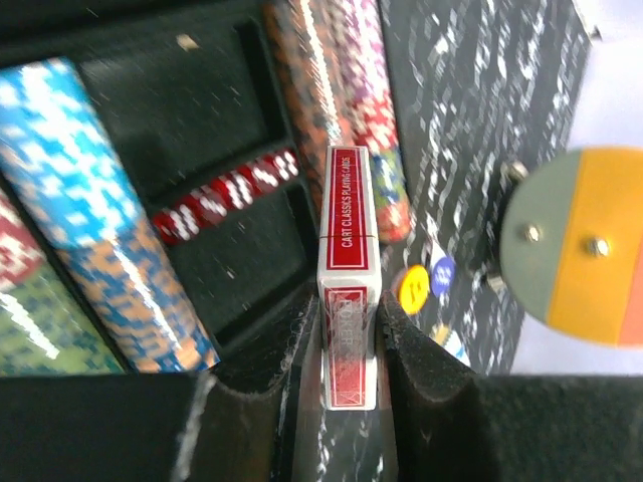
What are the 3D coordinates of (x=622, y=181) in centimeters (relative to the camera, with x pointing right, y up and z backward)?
(33.7, 6.7, -45.7)

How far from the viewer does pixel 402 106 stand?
15.14 inches

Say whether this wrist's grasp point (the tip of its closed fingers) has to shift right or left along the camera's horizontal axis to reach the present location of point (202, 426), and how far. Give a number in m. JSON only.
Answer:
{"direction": "left", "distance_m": 0.019}

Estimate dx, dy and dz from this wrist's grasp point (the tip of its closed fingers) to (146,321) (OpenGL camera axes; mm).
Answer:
(-90, -18, -58)

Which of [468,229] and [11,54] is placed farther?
[468,229]

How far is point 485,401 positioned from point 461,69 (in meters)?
0.472

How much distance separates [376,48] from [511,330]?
59.8 centimetres

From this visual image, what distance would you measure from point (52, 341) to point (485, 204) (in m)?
0.493

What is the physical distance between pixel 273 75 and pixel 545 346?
0.753 metres

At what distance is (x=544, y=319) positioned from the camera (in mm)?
523

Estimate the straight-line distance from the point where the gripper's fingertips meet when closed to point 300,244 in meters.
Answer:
0.173

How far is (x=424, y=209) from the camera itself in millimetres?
444

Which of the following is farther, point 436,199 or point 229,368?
point 436,199

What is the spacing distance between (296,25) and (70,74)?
4.62 inches

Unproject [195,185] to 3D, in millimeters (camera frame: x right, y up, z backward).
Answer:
(-67, 30, -239)

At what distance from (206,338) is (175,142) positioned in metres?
0.108

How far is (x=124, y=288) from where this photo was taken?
7.75 inches

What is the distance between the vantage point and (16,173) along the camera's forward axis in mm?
169

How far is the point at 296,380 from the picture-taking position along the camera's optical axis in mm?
74

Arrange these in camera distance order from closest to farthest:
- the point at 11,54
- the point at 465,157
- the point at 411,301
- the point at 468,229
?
the point at 11,54 < the point at 411,301 < the point at 465,157 < the point at 468,229

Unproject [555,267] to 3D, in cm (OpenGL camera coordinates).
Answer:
(28.6, -3.2, -50.8)

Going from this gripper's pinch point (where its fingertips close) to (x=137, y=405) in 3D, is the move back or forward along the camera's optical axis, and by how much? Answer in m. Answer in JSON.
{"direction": "back", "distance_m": 0.116}

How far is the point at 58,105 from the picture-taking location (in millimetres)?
166

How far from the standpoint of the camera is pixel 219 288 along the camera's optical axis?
279 millimetres

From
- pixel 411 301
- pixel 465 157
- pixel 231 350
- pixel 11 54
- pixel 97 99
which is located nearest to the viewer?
pixel 11 54

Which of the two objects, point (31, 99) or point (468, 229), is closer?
point (31, 99)

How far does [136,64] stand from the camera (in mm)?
219
